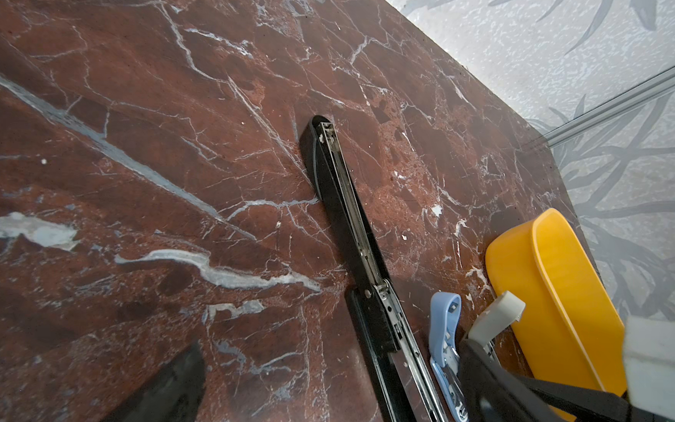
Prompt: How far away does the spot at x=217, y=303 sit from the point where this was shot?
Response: The spot at x=217, y=303 is at a depth of 15.6 cm.

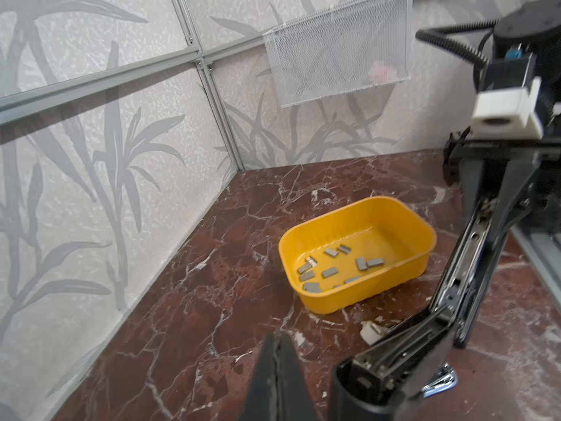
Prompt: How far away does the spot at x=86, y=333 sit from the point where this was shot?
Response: The spot at x=86, y=333 is at a depth of 47.6 cm.

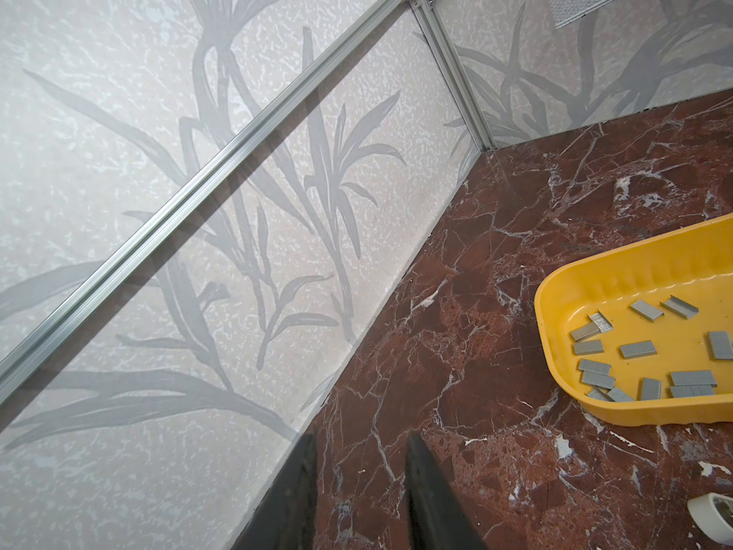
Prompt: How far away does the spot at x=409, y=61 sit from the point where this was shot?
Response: The spot at x=409, y=61 is at a depth of 69.7 cm.

